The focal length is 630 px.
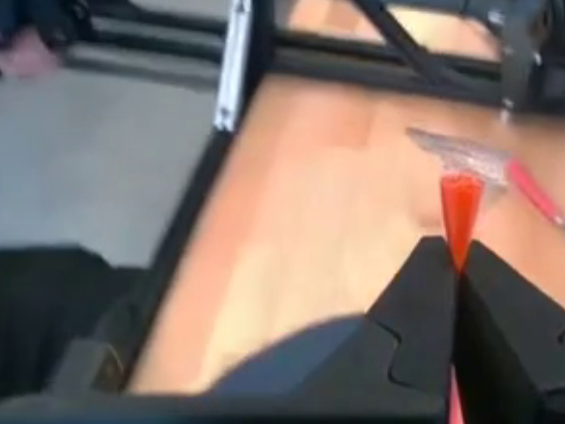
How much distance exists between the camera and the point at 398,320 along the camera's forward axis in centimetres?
7.2

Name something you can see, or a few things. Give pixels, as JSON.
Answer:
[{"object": "thin red utensil", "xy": [457, 212]}]

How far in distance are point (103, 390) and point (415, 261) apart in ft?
1.540

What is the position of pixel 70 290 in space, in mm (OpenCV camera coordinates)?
(-226, 84, 739)

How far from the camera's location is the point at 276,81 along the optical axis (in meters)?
0.835

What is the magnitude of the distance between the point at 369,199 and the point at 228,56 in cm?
23.8

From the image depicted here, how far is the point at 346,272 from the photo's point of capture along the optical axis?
0.621 m

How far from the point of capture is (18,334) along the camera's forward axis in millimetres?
738

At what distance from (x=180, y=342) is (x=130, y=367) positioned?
45 millimetres

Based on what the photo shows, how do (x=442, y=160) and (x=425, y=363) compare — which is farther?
(x=442, y=160)

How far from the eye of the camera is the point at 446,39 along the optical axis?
88.0cm

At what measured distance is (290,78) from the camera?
836 mm

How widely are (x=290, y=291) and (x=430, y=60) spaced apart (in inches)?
14.31

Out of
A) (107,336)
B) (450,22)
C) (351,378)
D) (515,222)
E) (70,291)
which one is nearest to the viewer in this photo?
(351,378)

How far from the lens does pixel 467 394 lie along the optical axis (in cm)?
9.1

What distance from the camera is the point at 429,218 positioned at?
0.658m

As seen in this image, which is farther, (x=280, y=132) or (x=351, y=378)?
(x=280, y=132)

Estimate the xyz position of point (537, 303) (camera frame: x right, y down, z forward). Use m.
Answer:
(0.032, 0.012, 0.075)
